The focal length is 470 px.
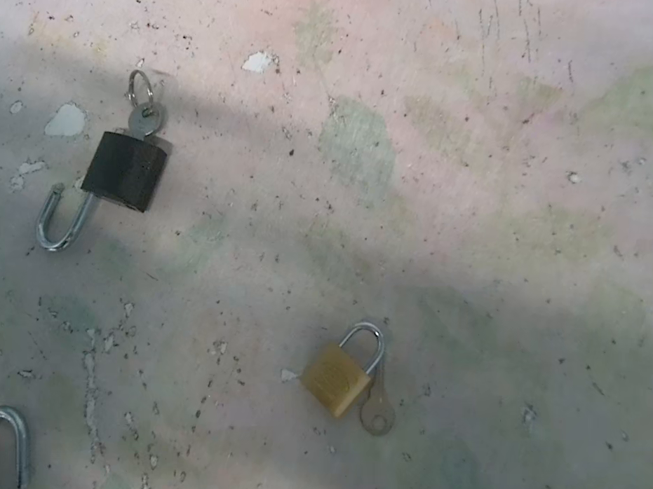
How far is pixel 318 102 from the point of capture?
0.218m

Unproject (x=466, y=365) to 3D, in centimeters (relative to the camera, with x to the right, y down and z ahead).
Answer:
(5.2, 4.4, 18.6)

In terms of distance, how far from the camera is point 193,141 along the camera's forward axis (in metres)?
0.220

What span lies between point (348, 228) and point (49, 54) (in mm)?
183

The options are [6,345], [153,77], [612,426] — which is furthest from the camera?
[153,77]

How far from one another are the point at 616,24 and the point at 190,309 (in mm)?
213

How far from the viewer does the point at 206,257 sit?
8.10 inches

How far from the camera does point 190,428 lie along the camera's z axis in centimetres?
19.0

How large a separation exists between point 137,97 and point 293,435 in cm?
16.6

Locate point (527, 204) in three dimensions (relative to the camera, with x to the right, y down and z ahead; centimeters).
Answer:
(7.9, -1.5, 19.9)

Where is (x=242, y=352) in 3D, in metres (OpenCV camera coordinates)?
(-0.036, 0.042, 0.195)

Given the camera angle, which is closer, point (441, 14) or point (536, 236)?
point (536, 236)

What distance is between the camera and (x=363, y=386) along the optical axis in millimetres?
180

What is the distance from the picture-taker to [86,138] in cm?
22.6

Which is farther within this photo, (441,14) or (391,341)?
(441,14)

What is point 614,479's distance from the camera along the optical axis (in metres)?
0.173

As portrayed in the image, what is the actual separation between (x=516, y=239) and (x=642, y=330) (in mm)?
52

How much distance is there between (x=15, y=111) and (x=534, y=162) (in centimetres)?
25.1

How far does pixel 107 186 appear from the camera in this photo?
0.205 m

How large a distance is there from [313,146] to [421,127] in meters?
0.047

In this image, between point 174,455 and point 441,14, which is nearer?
point 174,455

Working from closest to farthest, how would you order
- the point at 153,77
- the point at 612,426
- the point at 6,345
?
the point at 612,426, the point at 6,345, the point at 153,77

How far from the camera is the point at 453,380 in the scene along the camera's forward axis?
0.185 metres
